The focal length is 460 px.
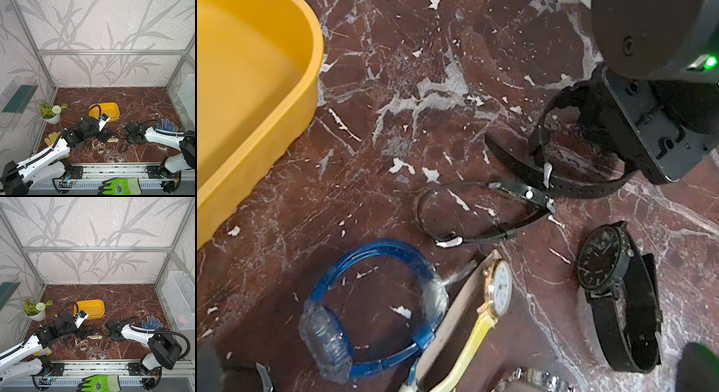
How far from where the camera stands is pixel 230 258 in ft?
0.93

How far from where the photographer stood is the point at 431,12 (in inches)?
14.07

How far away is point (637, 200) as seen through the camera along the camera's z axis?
1.091 ft

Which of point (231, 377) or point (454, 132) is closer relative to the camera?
point (231, 377)

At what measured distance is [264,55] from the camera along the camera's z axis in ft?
1.05

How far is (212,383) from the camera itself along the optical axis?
0.322 feet

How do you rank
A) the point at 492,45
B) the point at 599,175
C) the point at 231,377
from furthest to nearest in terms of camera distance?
1. the point at 492,45
2. the point at 599,175
3. the point at 231,377

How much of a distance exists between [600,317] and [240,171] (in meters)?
0.22

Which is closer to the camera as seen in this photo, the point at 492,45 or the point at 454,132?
the point at 454,132

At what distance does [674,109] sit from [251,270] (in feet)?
0.84

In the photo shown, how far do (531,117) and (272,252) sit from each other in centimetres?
19.8

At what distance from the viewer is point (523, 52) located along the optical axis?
0.36 meters

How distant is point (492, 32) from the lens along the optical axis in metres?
0.36

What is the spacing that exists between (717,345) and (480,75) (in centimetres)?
23.1

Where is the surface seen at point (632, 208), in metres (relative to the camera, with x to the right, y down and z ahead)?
(0.123, 0.006, 0.331)

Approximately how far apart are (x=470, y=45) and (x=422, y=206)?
0.430 feet

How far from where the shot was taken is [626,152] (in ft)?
0.81

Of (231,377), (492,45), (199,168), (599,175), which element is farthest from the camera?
(492,45)

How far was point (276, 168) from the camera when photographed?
302 millimetres

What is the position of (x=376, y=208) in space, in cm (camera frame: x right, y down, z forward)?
(-5.4, 0.6, 30.4)

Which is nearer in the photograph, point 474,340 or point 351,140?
point 474,340

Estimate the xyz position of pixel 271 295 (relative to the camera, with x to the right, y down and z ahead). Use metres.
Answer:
(-0.110, 0.052, 0.281)

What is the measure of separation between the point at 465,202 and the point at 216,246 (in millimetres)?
157
